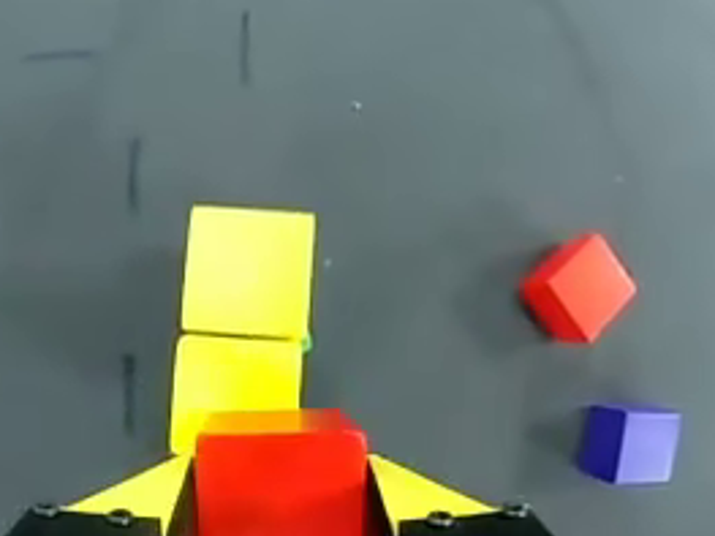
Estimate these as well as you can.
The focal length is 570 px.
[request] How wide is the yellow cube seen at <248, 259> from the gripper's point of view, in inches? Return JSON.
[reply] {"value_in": 1.2}
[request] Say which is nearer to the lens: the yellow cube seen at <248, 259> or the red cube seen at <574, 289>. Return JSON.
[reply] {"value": "yellow cube"}
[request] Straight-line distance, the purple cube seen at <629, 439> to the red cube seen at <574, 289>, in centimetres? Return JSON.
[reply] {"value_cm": 6.5}
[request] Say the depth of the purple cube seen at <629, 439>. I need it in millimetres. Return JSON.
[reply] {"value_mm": 183}
